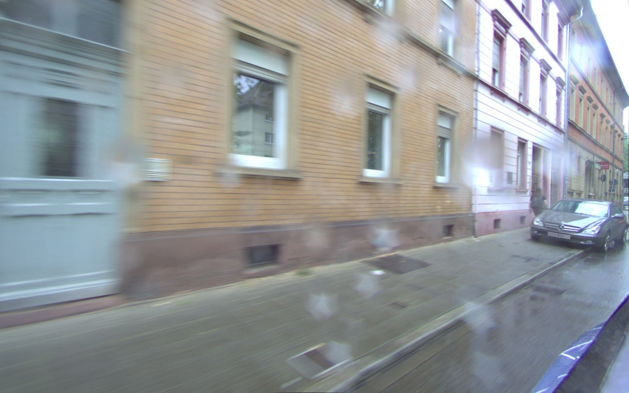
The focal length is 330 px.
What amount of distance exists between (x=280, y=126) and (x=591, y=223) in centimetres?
938

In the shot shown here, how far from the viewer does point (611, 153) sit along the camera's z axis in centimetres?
2930

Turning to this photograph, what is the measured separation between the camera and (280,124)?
5.33m

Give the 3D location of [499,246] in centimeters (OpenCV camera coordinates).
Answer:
(488, 134, 841)

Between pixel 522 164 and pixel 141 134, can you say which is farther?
pixel 522 164

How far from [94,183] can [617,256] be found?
11.3 m

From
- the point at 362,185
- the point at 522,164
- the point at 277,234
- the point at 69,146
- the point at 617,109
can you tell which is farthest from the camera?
the point at 617,109

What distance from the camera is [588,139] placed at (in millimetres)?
21988

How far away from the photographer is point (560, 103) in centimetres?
1722

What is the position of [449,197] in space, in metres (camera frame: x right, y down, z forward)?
(3.77, 0.12, 8.82)

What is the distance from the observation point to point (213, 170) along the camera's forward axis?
4.34 metres

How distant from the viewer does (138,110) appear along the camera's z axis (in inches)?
146

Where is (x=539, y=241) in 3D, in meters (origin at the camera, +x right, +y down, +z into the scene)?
(6.95, 1.43, 9.88)

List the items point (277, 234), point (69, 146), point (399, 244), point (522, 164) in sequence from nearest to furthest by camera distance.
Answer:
point (69, 146), point (277, 234), point (399, 244), point (522, 164)

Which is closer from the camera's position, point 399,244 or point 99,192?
point 99,192

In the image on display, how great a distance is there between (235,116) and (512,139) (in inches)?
434

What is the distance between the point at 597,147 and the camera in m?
24.3

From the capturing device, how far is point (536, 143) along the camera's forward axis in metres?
14.0

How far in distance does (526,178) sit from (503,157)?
9.30 feet

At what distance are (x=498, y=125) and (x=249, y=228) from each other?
10.00 m

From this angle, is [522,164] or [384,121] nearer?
[384,121]

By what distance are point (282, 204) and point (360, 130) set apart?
7.48 ft

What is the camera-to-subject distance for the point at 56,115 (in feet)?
11.3
